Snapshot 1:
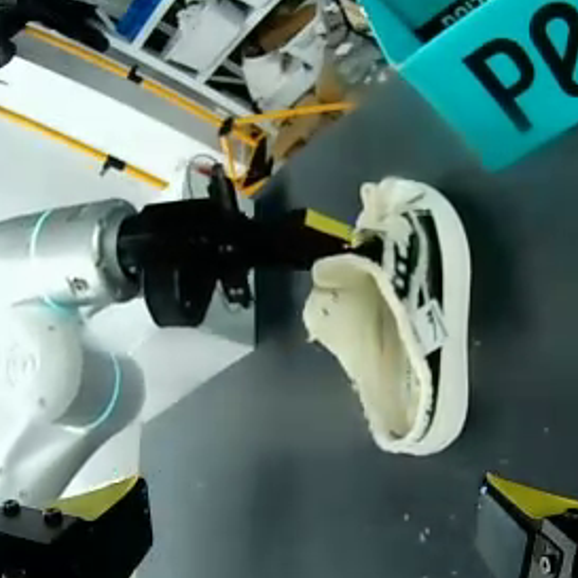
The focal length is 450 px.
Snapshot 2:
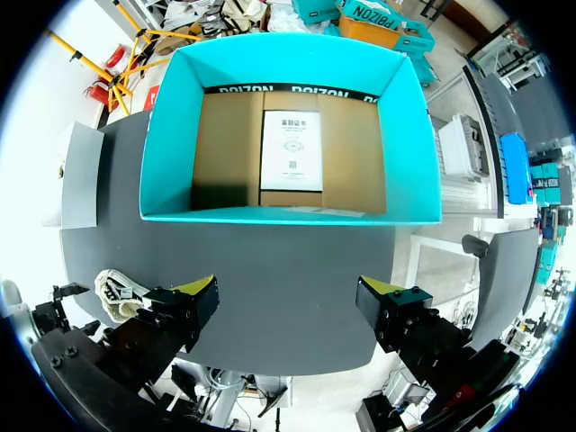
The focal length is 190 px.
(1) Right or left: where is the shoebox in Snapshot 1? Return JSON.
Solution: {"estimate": "right"}
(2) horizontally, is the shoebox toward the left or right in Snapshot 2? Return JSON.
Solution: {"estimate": "left"}
